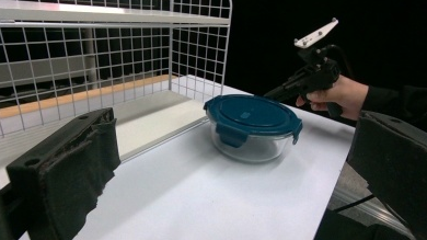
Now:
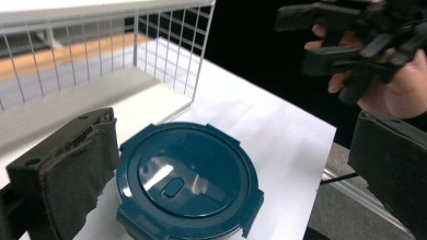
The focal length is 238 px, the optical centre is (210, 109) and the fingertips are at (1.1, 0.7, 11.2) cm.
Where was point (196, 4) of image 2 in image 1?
[215, 25]
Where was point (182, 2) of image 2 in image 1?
[201, 21]
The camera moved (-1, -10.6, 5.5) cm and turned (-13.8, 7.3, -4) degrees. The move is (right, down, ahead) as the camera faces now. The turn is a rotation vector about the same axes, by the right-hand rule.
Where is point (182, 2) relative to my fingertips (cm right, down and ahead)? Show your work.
Match in image 1: (201, 21)
Lens distortion: small
Without the rotation = (201, 21) rotated by (13.8, -7.3, 4) degrees = (176, -55)
Disparity in y = -55 - 2 = -57 px
Pixels from centre = -55 - 109 = -164 px
Depth = (focal length * move down - pixels from centre * move ahead) / disparity = (238 * (-10.6) - (-164) * 5.5) / (-57) = (-2522.8 - (-902)) / (-57) = -1620.8 / (-57) = 28.4 cm
Right of the camera = (x - centre x) * depth / focal length = (182 - 210) * 28.4 / 238 = -3.3 cm
Down from the camera = (y - centre y) * depth / focal length = (2 - 109) * 28.4 / 238 = -12.8 cm
Offset = (right, down, depth) - fingertips = (-3.3, -12.8, 28.4) - (1.1, 0.7, 11.2) = (-4.4, -13.5, 17.2) cm
Between the fingers? no
